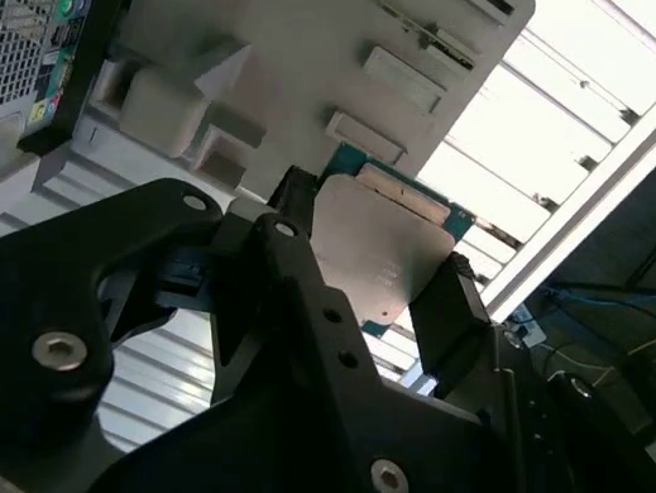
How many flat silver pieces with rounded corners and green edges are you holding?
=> I'm holding one.
How far away does the cpu seen at (383, 253) sit from the point where this was shot? [cm]
=> around 14.9 cm
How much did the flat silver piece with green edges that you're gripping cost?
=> I can't tell its price from the photo.
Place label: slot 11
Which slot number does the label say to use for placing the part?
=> The label says slot 11.
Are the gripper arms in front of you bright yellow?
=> No, they're black.
